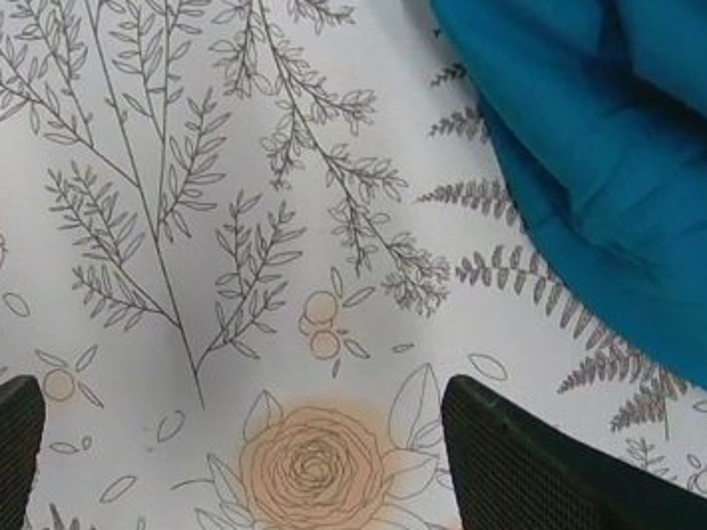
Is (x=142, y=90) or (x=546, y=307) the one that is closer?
(x=142, y=90)

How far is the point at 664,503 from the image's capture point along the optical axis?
0.09m

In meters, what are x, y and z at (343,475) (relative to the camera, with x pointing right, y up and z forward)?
(-0.003, -0.060, 0.224)

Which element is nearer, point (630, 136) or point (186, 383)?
point (630, 136)

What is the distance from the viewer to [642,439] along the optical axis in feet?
0.76

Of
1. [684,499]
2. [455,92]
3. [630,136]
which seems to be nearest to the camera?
[684,499]

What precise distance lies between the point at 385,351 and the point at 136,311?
0.230ft

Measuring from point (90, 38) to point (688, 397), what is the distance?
191mm

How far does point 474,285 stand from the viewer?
0.723 ft

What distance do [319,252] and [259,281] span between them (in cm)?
1.8

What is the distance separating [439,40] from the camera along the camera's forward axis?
0.689 ft

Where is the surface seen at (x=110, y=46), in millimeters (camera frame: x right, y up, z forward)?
(-64, 57, 201)

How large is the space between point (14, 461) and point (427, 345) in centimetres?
12.5

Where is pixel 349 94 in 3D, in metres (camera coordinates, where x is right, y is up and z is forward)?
(-0.001, 0.045, 0.209)

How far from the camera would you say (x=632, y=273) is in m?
0.20

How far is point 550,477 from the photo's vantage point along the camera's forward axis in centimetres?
9.9

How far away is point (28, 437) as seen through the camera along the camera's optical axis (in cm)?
13.2

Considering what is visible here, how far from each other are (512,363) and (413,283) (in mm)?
36

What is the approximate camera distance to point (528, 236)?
0.22 m

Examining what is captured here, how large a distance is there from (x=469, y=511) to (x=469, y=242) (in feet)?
0.32

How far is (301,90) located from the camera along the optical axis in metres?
0.21

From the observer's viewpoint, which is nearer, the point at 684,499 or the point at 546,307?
the point at 684,499

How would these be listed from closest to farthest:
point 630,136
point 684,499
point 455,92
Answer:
point 684,499, point 630,136, point 455,92
